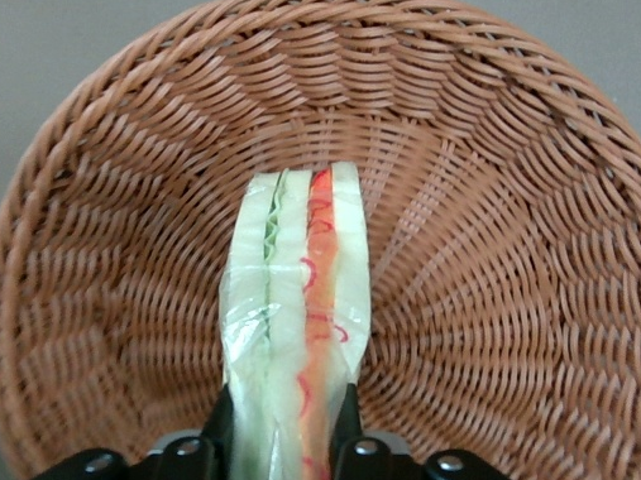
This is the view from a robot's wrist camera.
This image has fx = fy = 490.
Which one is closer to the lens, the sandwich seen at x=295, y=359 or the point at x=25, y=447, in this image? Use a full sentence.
Of the two, the sandwich seen at x=295, y=359 and the point at x=25, y=447, the one nearest the camera is the sandwich seen at x=295, y=359.
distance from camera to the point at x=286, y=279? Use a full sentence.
The depth of the point at x=286, y=279 is 6.3 inches.
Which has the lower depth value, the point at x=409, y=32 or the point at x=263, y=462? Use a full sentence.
Between the point at x=409, y=32 and the point at x=263, y=462, the lens is nearest to the point at x=263, y=462.
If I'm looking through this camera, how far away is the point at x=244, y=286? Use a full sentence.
The distance from the camera to the point at x=244, y=286 is 6.3 inches.
